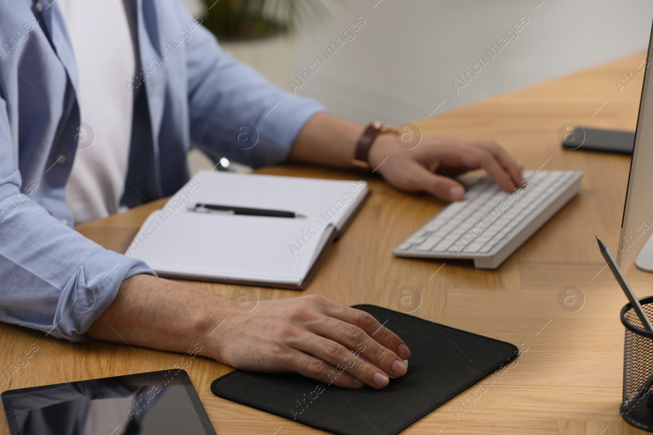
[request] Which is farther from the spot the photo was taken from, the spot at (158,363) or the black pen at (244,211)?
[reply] the black pen at (244,211)
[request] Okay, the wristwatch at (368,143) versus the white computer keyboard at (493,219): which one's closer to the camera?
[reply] the white computer keyboard
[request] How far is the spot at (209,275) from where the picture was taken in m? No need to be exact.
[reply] 0.94 metres
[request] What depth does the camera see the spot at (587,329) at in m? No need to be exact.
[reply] 0.86 metres
